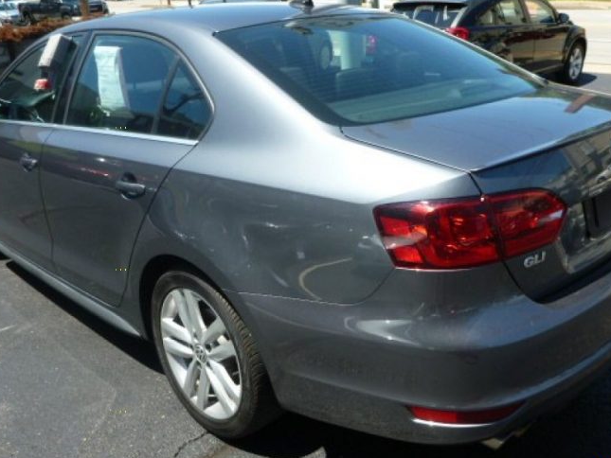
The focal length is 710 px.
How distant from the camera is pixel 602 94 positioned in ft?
9.77

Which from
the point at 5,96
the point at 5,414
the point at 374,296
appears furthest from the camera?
the point at 5,96

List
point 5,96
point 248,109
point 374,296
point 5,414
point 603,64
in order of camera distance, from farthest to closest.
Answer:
point 603,64 > point 5,96 > point 5,414 > point 248,109 > point 374,296

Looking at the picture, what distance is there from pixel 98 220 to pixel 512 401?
1910 mm

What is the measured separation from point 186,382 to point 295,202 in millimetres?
1077

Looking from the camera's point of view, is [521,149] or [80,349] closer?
[521,149]

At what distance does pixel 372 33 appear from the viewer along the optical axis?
123 inches

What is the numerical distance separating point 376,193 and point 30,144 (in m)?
2.27

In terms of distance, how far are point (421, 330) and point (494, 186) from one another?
0.47 metres

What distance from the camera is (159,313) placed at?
293 centimetres

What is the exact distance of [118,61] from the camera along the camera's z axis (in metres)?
3.20

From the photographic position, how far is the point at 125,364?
3511 millimetres

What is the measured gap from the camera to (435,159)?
2.09 metres

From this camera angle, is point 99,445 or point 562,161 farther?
point 99,445

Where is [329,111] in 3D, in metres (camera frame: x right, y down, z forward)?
(0.08, -0.41, 2.44)

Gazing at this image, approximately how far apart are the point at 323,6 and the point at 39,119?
1.59 m

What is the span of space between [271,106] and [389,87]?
56cm

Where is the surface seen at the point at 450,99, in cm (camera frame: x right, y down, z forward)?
(55, -49, 267)

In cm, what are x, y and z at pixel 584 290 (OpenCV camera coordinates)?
(90, 20, 227)

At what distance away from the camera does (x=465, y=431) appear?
210 cm

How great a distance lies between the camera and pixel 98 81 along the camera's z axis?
10.9ft

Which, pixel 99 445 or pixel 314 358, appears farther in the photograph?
pixel 99 445

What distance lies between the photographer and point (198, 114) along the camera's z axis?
107 inches
